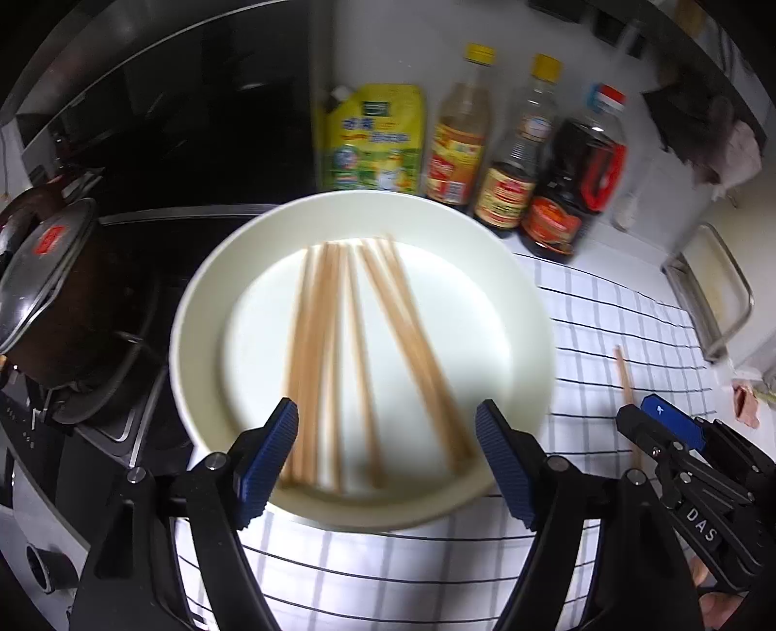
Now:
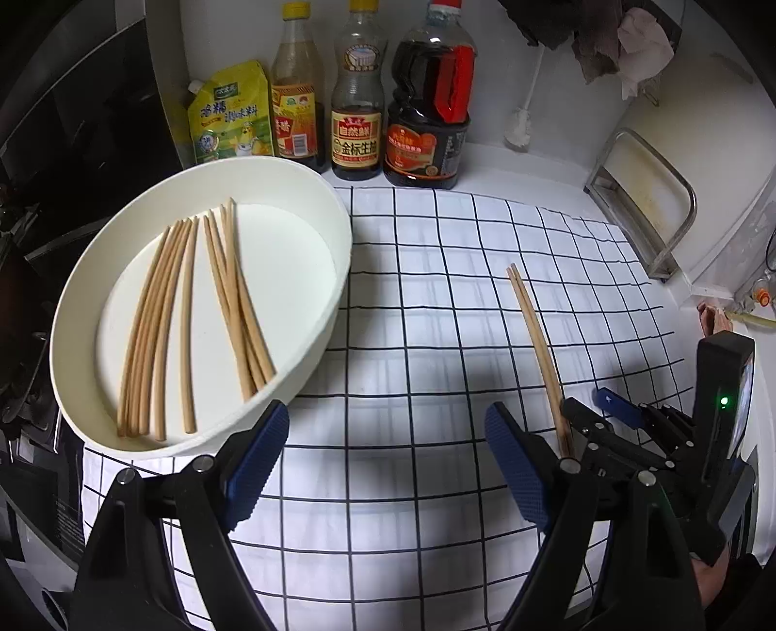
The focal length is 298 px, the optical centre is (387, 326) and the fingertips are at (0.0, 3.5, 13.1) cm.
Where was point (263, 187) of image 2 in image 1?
[431, 233]
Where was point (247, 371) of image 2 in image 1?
[443, 427]
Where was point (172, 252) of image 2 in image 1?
[327, 274]
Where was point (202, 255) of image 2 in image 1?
[364, 286]
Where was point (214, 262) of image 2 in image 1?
[381, 296]
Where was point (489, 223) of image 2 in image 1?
[604, 305]
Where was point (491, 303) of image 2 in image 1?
[604, 379]
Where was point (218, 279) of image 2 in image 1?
[391, 316]
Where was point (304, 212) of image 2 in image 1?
[474, 271]
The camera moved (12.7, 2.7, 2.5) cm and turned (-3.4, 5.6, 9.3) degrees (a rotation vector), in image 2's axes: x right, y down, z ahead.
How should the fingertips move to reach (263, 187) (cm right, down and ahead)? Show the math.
Same point in image 1: (431, 233)
Lens distortion: too large to triangulate
Estimated depth: about 26.3 cm
Right of the camera: about -12.7 cm
Down from the camera: about -14.3 cm
From the fingertips = (right, down, depth) - fingertips = (-12.7, -14.3, 26.3) - (0.0, 3.5, 13.1) = (-12.7, -17.8, 13.2) cm
Between the fingers? no
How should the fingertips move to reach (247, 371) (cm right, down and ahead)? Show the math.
Same point in image 1: (443, 427)
Lens distortion: too large to triangulate
Estimated depth: about 18.8 cm
Right of the camera: about -9.7 cm
Down from the camera: about 3.1 cm
From the fingertips = (right, down, depth) - fingertips = (-9.7, 3.1, 18.8) - (0.0, 3.5, 13.1) = (-9.7, -0.4, 5.7) cm
Between the fingers? no
